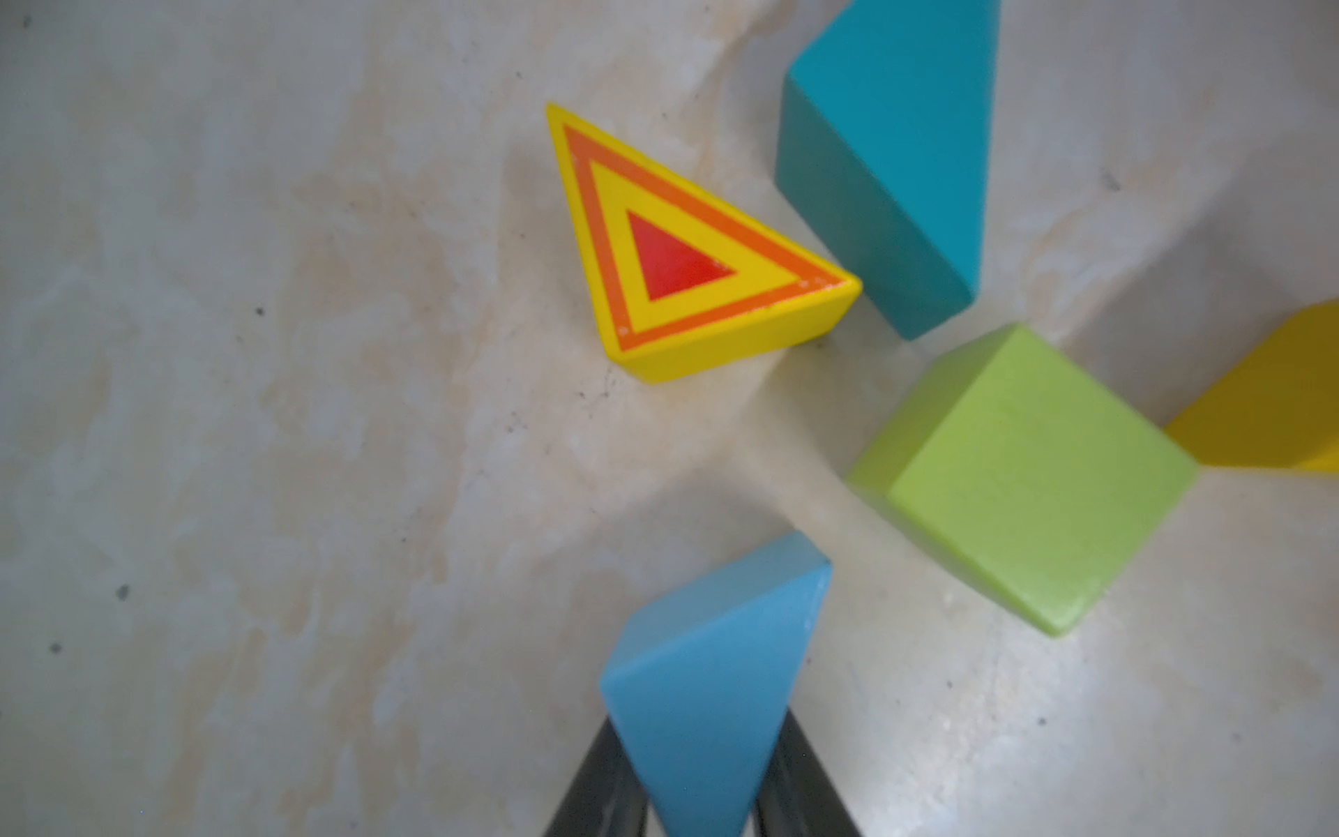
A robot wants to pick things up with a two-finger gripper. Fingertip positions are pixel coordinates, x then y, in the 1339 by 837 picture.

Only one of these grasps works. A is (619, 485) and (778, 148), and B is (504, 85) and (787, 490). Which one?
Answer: B

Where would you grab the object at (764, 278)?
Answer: [[674, 103], [688, 454]]

